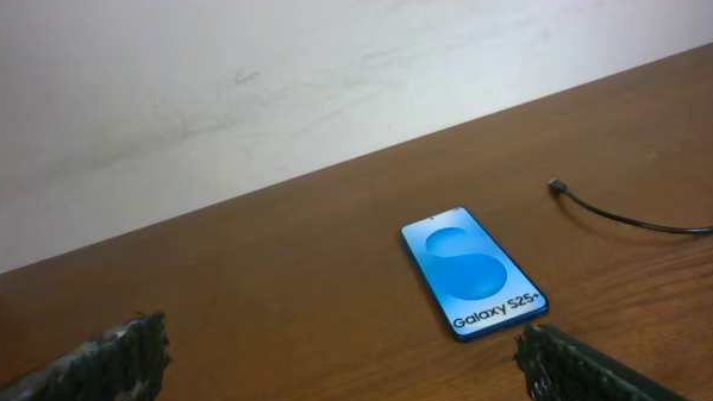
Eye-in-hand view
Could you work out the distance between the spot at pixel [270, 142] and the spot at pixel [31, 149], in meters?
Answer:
Roughly 0.34 m.
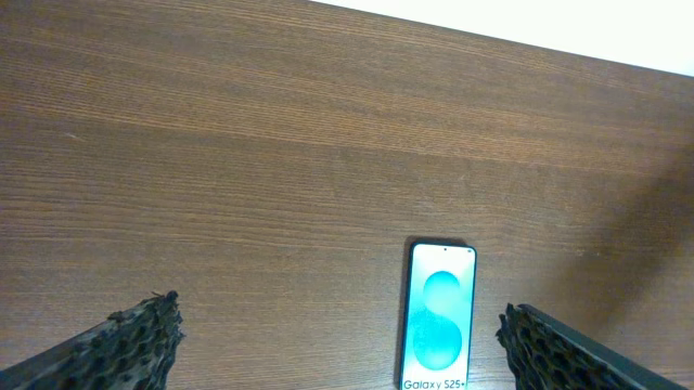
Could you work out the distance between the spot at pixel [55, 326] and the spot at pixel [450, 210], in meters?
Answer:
Roughly 0.38 m.
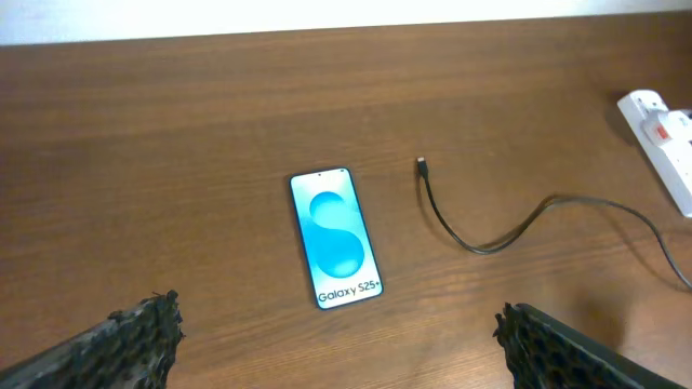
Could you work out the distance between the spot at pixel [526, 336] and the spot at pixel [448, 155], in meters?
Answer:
Roughly 0.41 m.
